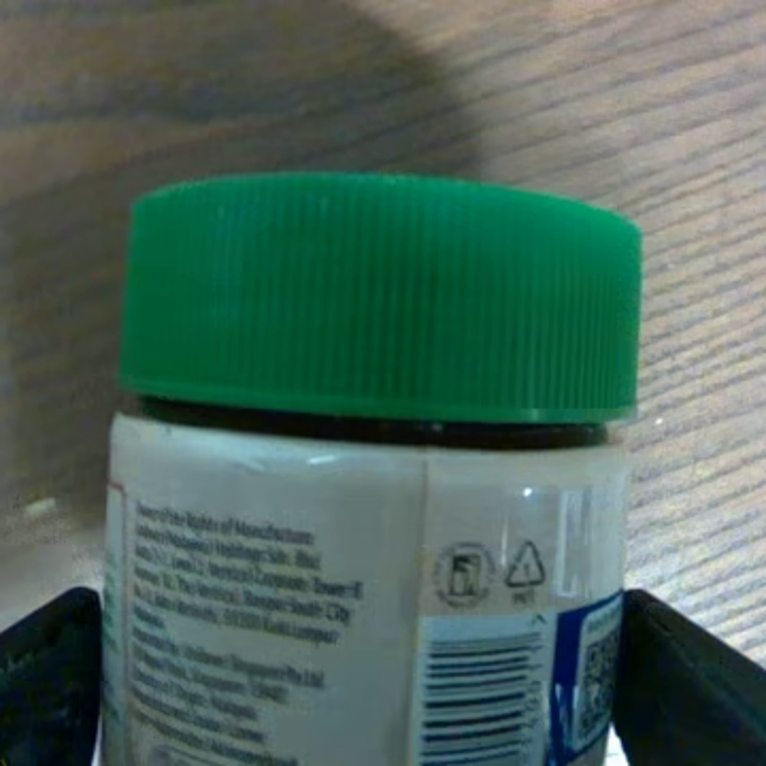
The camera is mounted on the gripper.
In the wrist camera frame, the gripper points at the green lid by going up.
